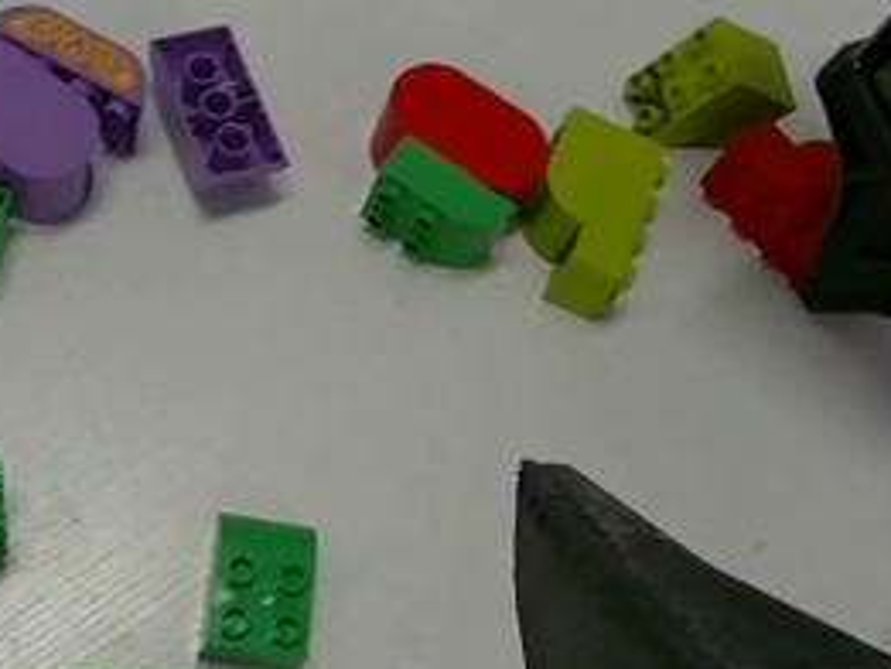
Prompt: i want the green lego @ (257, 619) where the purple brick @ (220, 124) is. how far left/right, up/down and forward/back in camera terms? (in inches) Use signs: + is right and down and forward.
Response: (-1, -6, +3)

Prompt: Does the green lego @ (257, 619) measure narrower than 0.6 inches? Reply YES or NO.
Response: NO

